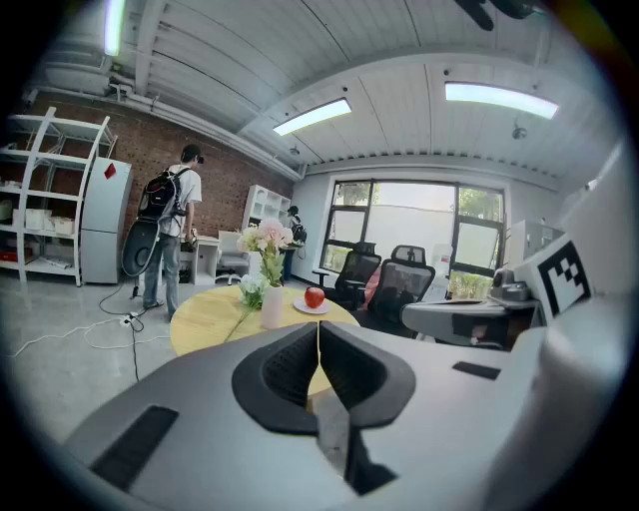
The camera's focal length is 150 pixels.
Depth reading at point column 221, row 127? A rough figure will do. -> 2.1 metres
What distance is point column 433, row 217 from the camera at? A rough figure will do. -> 2.3 metres
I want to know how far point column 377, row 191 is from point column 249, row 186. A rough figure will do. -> 2.7 metres
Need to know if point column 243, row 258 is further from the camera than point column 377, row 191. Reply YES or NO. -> NO
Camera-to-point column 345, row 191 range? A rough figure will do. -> 3.3 metres
